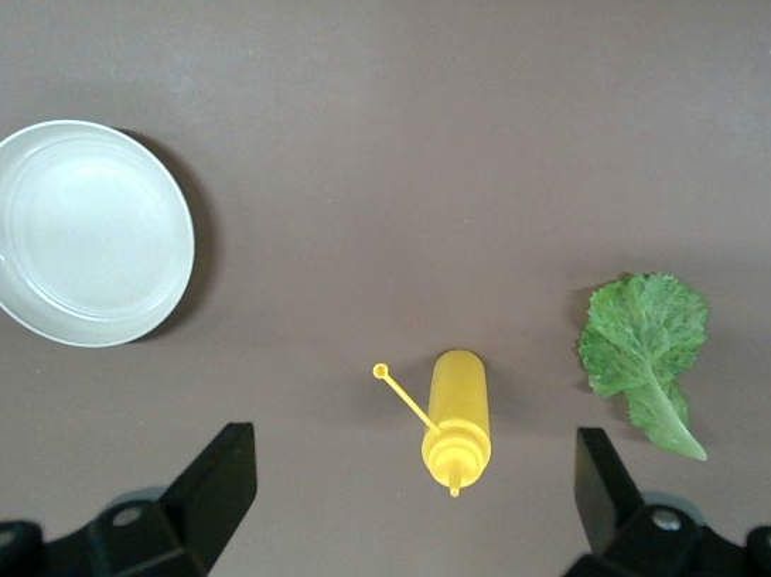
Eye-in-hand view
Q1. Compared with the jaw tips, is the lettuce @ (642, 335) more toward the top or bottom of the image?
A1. Top

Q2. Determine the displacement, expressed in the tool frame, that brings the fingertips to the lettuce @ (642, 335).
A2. Right: 0.178 m, down: 0.061 m, forward: 0.310 m

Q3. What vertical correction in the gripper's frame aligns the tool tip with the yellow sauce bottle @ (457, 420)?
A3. Down: 0.088 m

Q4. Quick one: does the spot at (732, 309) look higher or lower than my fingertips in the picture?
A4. Higher

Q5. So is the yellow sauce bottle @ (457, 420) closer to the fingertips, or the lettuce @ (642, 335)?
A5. The yellow sauce bottle

